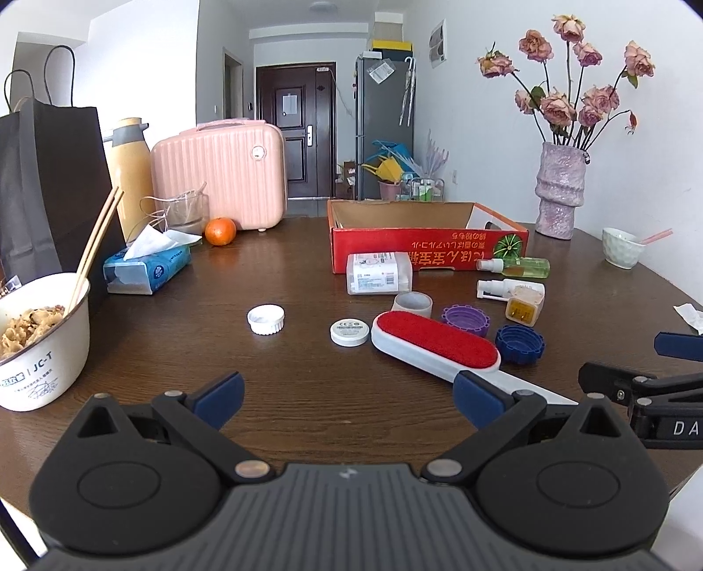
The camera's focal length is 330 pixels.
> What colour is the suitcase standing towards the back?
The suitcase is pink.
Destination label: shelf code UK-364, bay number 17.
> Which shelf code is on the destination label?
The shelf code is UK-364.
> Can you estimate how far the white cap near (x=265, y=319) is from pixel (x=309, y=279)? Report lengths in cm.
13.9
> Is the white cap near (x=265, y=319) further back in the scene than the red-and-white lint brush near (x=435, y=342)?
Yes
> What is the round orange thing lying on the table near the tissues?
It looks like an orange or a similar citrus fruit.
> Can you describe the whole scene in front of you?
You are looking across a dark wooden table in a white-walled room, with your black gripper with blue pads in the foreground. On the table are small caps, bottles, a brush, a tissue pack, a bowl of food with chopsticks and an open box. Further back there is a suitcase, a vase of flowers, a fridge and a dark door.
